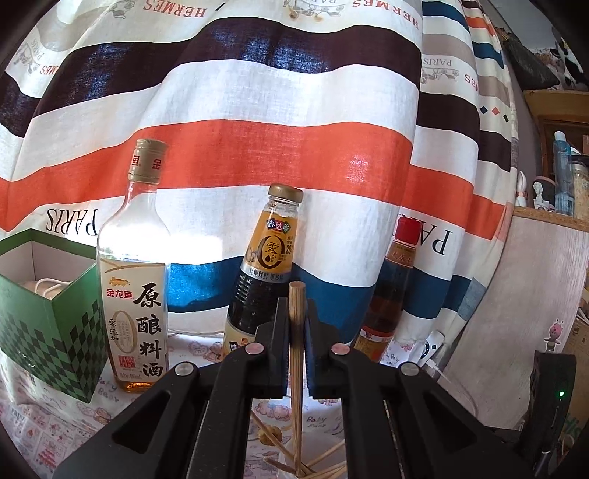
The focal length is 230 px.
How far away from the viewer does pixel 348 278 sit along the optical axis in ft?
0.622

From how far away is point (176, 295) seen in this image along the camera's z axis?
22.2 cm

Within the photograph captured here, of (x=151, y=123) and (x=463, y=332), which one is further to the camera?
(x=463, y=332)

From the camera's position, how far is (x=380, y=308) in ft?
0.934

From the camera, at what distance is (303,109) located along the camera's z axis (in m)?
0.198

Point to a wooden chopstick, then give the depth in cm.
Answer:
[295, 368], 11.2 cm

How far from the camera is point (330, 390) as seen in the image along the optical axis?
0.062 meters

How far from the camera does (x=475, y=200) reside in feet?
0.879

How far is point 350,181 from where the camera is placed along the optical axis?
6.96 inches

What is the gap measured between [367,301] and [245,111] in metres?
0.218

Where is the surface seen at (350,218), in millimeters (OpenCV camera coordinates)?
(47, -22, 180)

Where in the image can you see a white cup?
(295, 466)

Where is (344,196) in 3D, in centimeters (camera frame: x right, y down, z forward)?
(4.2, -4.1, 18.2)

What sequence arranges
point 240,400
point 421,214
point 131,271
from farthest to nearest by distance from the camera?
point 421,214, point 131,271, point 240,400

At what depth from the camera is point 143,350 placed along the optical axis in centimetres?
16.3

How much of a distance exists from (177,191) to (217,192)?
3.9cm

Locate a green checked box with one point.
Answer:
[48,317]

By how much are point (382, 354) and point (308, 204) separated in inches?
9.72

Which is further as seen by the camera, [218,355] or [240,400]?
[218,355]

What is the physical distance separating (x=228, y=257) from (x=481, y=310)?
1.293ft
